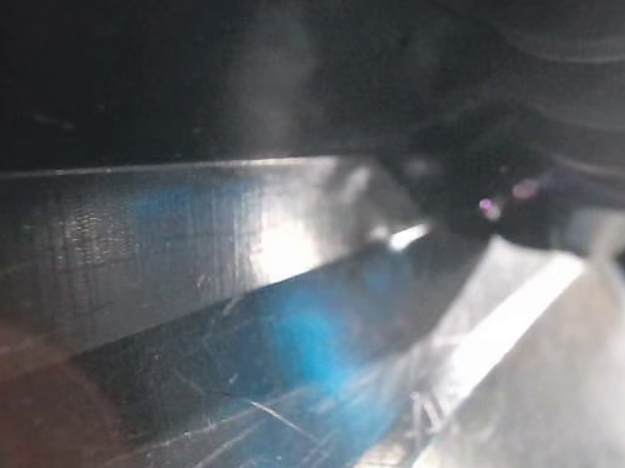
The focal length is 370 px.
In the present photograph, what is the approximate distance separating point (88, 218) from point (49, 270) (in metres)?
0.01

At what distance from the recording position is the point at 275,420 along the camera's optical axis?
9.9 centimetres

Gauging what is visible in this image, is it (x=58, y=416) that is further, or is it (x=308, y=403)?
(x=308, y=403)

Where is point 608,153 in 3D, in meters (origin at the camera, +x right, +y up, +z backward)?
(0.086, 0.023, -0.103)

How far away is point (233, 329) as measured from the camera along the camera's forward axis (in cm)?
10.0

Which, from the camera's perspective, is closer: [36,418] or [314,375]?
[36,418]

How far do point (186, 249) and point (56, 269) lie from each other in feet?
0.09

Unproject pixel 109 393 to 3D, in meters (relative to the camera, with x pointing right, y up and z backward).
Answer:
(-0.044, -0.035, -0.082)

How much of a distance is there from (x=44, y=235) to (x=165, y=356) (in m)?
0.04

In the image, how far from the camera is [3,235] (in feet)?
0.25

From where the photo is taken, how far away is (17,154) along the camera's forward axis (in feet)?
0.26

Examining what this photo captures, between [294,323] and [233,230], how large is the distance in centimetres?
3.4

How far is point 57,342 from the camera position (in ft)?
0.26

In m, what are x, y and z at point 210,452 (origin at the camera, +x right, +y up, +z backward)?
(-0.024, -0.052, -0.089)

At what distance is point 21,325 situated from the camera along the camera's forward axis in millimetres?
76

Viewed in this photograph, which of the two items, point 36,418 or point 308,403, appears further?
point 308,403

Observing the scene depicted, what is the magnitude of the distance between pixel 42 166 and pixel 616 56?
0.13 metres

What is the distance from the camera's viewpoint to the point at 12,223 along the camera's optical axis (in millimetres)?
78

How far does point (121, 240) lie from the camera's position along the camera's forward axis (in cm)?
8.9

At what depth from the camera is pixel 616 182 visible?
11.0cm
